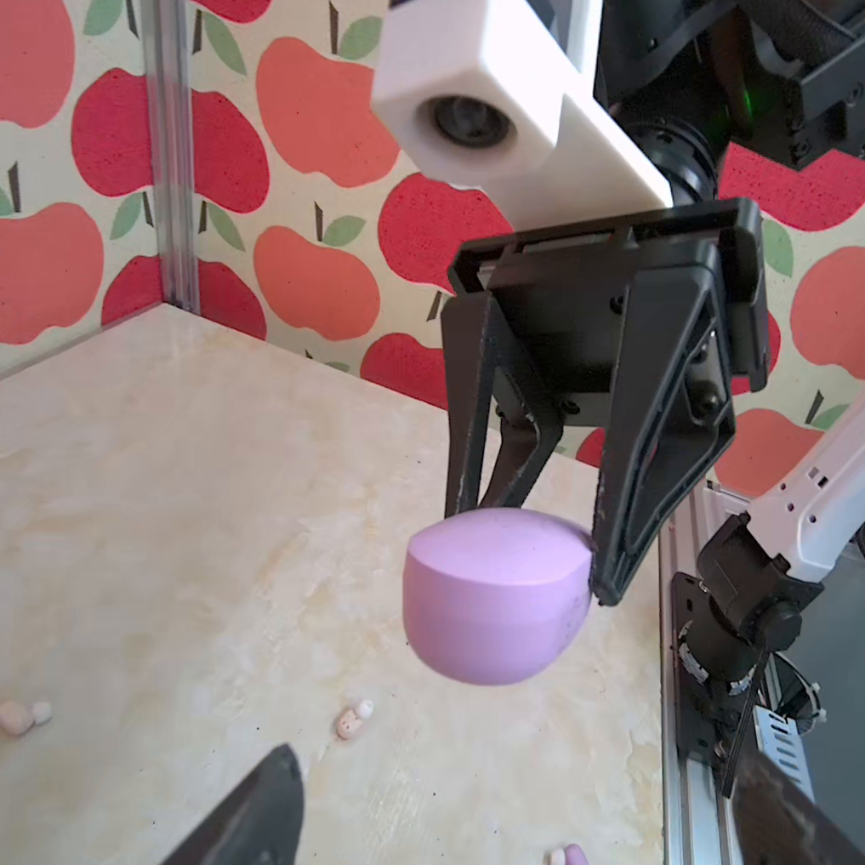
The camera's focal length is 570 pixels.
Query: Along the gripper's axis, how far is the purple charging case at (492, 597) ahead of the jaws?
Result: Approx. 2.8 centimetres
